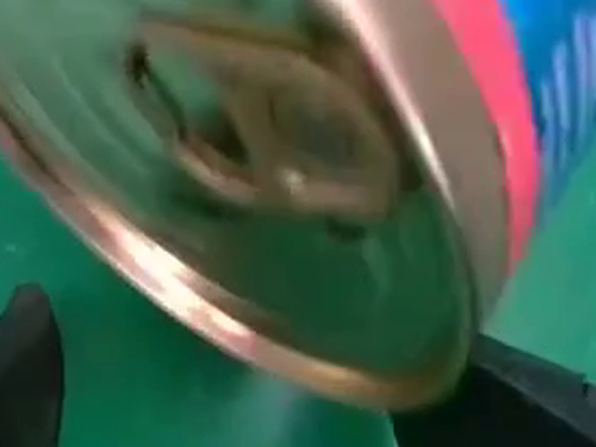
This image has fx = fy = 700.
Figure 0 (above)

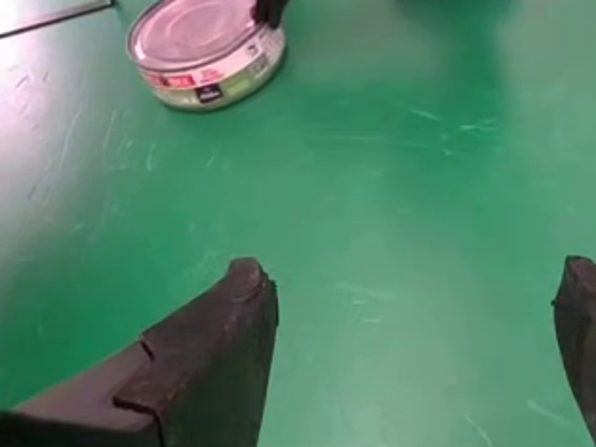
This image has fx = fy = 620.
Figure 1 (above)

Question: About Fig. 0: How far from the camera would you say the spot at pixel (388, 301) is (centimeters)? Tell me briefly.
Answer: The spot at pixel (388, 301) sits 8.0 cm from the camera.

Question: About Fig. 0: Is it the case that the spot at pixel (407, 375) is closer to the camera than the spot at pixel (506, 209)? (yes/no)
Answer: No.

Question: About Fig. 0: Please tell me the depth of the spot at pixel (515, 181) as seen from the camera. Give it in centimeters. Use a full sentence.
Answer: The distance between the camera and the spot at pixel (515, 181) comes out to 6.5 cm.

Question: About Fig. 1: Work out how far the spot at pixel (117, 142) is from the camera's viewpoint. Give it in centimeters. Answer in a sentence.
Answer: The distance from the camera to the spot at pixel (117, 142) is 35.8 cm.

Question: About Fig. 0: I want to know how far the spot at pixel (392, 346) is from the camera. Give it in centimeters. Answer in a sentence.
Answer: The range from the camera to the spot at pixel (392, 346) is 8.7 cm.

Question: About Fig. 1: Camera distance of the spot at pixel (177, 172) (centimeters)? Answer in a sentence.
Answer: From where the picture was taken, the spot at pixel (177, 172) is about 32.7 cm away.

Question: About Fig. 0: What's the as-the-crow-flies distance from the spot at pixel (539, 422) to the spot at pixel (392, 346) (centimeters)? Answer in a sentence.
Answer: In the real scene, the spot at pixel (539, 422) and the spot at pixel (392, 346) are separated by 2.0 cm, point to point.

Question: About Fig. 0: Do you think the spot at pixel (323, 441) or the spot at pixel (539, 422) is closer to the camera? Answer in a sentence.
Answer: Of the two, the spot at pixel (323, 441) and the spot at pixel (539, 422), the one nearest the camera is the spot at pixel (539, 422).

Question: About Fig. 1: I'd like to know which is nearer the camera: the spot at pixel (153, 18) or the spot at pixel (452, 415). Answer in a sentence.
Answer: Of the spot at pixel (153, 18) and the spot at pixel (452, 415), the camera is closer to the spot at pixel (452, 415).

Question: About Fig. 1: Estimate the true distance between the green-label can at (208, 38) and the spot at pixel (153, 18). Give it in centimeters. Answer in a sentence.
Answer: The green-label can at (208, 38) and the spot at pixel (153, 18) sit about 5.0 cm from each other.

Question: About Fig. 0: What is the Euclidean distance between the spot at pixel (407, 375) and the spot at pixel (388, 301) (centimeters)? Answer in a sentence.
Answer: The Euclidean distance from the spot at pixel (407, 375) to the spot at pixel (388, 301) measures 1.4 cm.

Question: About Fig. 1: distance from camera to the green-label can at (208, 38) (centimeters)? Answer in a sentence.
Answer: The photo places the green-label can at (208, 38) at a depth of 33.4 cm.

